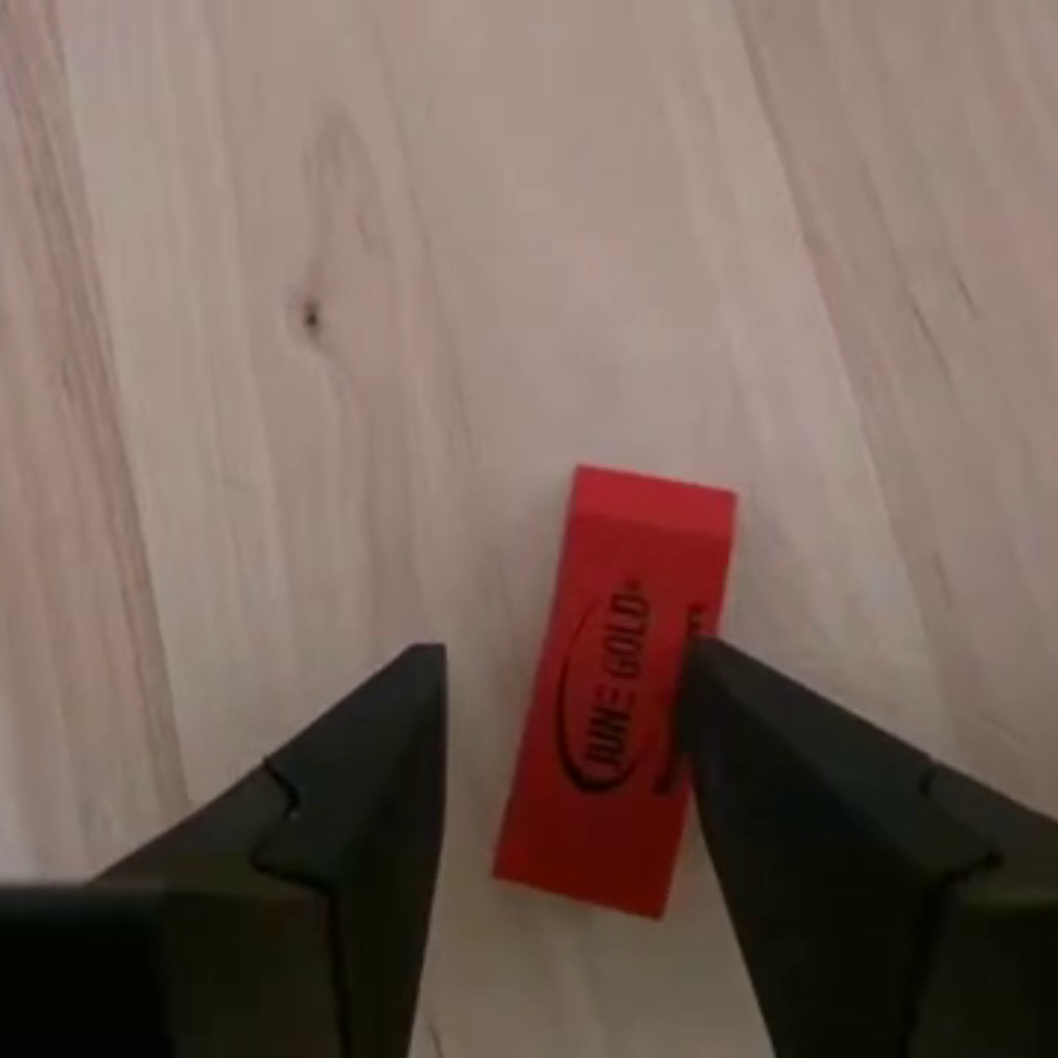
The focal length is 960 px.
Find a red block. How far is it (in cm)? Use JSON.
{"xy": [601, 777], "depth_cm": 10.5}
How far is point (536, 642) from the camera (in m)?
0.111
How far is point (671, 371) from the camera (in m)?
0.113
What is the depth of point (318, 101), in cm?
12.4
